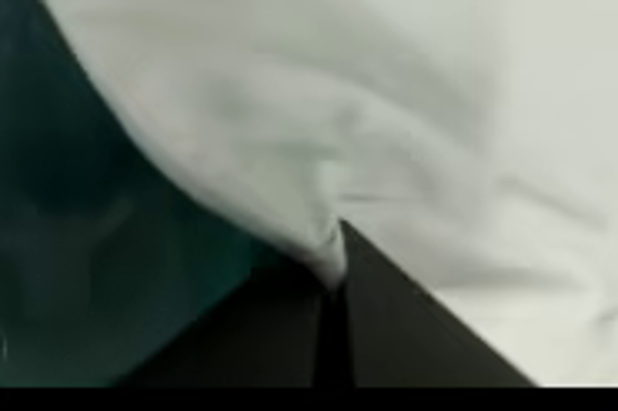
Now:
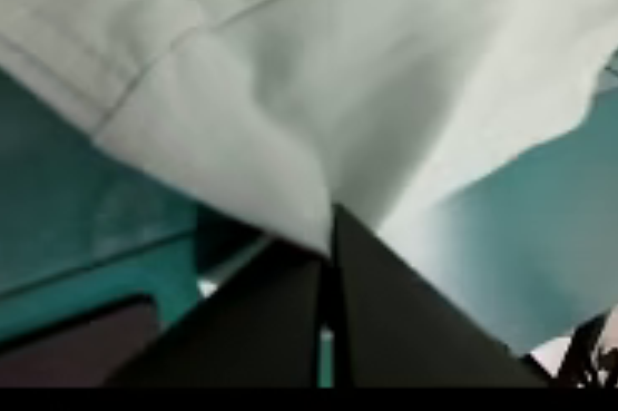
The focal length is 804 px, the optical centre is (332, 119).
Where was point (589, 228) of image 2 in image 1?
out of view
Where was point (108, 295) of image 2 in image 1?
out of view
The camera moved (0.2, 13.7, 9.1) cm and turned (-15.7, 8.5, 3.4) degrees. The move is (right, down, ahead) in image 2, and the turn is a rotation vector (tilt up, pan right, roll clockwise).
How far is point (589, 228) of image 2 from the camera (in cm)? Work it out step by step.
Same point in image 1: out of view, so can't triangulate
Estimated depth ≈ 43.5 cm
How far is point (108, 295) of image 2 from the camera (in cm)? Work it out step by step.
Same point in image 1: out of view, so can't triangulate
Estimated depth ≈ 26.8 cm
